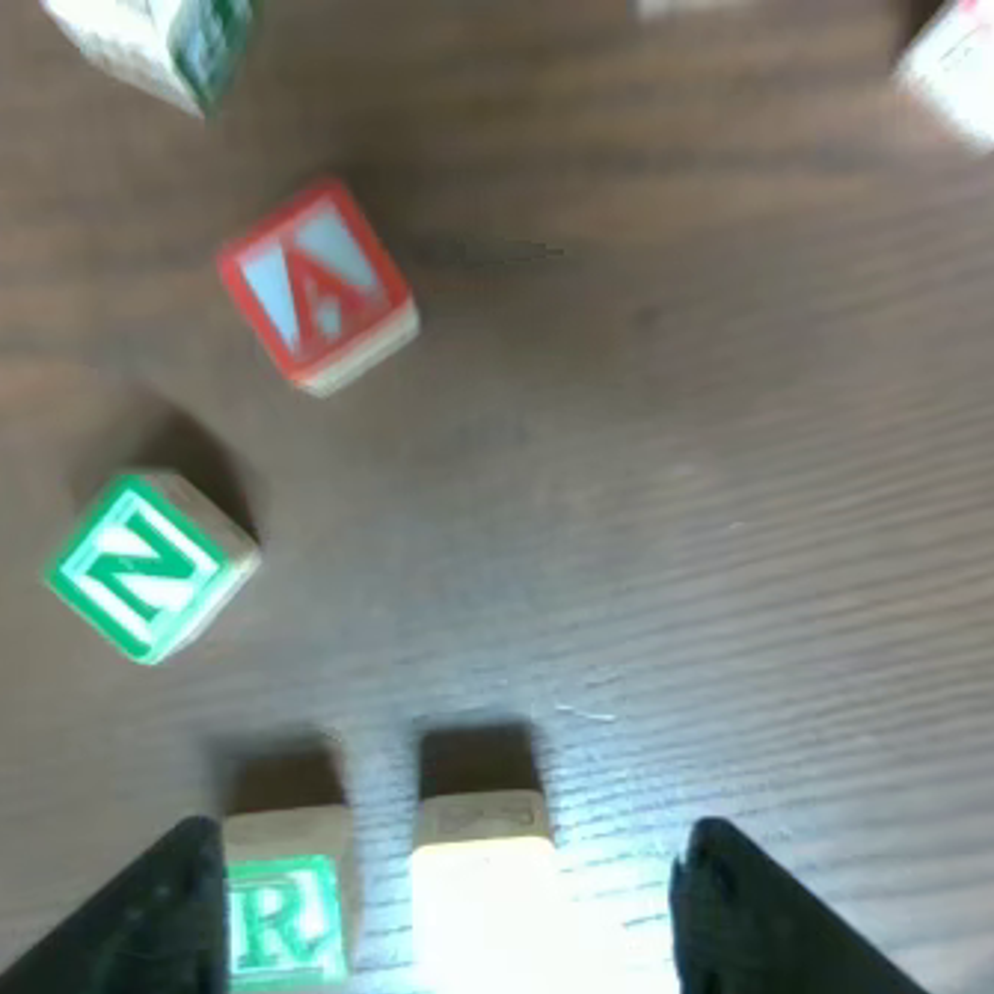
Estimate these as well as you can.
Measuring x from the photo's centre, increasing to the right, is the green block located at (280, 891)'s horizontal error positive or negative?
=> negative
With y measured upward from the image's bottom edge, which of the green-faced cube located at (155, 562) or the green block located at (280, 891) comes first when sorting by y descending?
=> the green-faced cube
